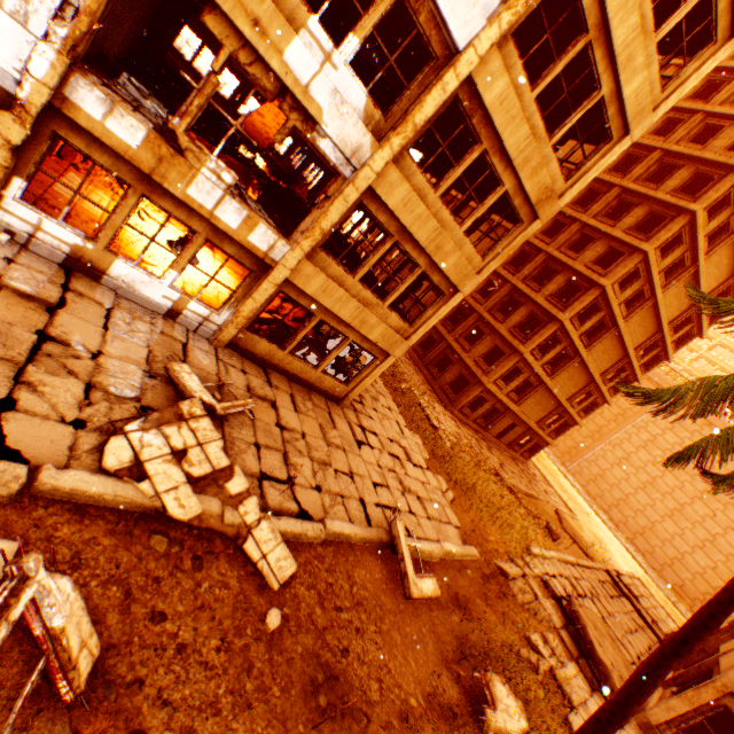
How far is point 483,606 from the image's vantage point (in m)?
10.9

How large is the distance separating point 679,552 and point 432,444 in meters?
46.7

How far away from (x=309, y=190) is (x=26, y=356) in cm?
2112

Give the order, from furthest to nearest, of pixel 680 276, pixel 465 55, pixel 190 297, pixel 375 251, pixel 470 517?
1. pixel 680 276
2. pixel 470 517
3. pixel 375 251
4. pixel 190 297
5. pixel 465 55

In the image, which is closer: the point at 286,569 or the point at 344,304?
the point at 286,569

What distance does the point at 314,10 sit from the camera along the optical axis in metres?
13.8

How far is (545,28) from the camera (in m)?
7.90

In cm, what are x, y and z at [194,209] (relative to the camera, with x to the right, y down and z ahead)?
(-361, -330, 768)

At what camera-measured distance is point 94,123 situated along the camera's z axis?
6348mm

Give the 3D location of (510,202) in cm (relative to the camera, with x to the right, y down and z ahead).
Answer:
(405, -464, 1034)

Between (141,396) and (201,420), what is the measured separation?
3.70 feet

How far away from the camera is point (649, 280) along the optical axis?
78.4ft

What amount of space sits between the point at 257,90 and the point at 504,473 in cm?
2486

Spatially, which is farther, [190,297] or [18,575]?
[190,297]

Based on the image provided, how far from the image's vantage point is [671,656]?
4.16 meters

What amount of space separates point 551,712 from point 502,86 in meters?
14.0

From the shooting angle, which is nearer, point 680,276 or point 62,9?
point 62,9

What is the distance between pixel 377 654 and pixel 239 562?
3.09 m

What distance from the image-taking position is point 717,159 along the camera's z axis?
838 inches

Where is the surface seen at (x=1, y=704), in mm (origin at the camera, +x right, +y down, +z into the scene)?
(-3192, 2951, 3207)

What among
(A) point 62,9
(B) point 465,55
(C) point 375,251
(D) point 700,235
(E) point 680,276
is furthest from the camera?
(E) point 680,276

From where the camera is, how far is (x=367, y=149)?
806 cm

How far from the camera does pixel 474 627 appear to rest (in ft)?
30.9
